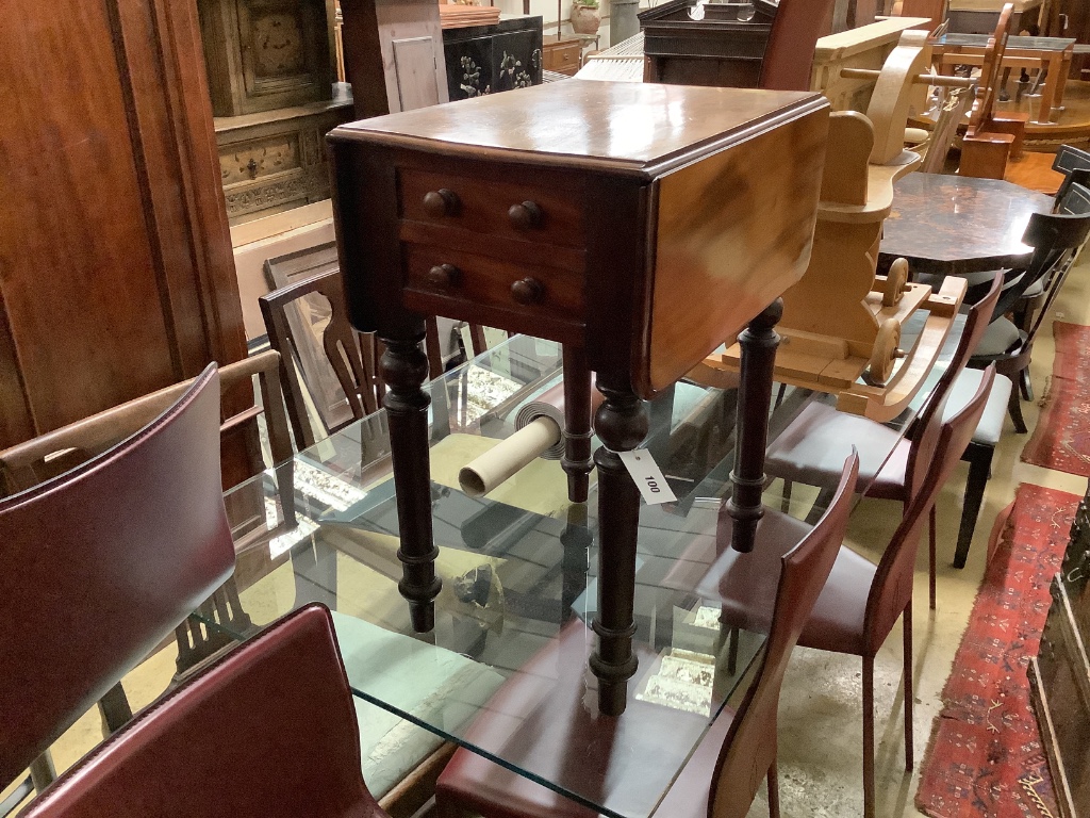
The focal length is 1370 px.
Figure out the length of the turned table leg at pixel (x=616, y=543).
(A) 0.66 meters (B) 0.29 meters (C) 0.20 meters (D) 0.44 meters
D
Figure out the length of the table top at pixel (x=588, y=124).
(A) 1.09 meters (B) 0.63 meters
B
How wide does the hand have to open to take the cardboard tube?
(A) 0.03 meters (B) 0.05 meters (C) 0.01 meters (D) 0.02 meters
B
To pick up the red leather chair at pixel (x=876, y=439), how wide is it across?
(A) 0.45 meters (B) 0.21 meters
A
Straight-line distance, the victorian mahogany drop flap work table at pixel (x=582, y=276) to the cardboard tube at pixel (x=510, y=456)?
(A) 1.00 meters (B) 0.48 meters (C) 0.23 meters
B
